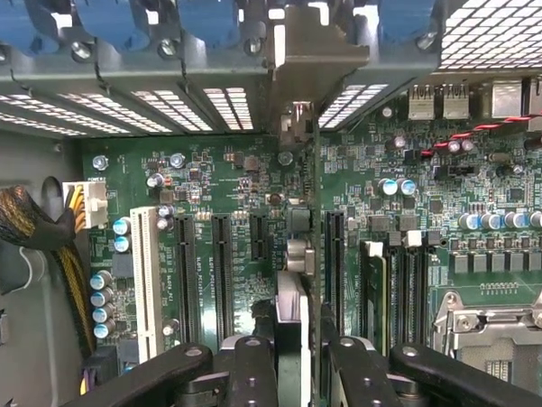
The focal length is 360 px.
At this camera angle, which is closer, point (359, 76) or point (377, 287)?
point (359, 76)

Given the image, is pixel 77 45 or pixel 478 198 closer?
pixel 77 45

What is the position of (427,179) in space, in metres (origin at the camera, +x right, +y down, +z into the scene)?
(0.087, -0.013, 0.195)

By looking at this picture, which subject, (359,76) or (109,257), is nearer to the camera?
(359,76)

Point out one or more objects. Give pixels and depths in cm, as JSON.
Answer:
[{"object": "white plug", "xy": [94, 202], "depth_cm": 17.5}, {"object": "board", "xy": [491, 168], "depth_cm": 19.6}, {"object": "card", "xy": [294, 347], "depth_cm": 12.2}]

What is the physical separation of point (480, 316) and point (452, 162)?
8.9cm

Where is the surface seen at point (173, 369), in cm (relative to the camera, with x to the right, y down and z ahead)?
(-2.5, 4.3, 9.1)

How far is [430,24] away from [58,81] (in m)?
0.090

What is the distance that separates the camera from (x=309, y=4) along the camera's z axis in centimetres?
8.2

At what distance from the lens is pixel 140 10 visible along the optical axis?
0.074 metres

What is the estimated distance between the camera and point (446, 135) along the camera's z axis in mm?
195

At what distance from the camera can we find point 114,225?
0.611 ft

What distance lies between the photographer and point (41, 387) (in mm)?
164

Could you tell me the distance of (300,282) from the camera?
0.141 metres

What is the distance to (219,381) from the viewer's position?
3.80 inches

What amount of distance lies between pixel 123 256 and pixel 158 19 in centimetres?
14.3

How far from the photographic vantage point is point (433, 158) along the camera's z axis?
19.4cm

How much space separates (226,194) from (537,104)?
0.158 m
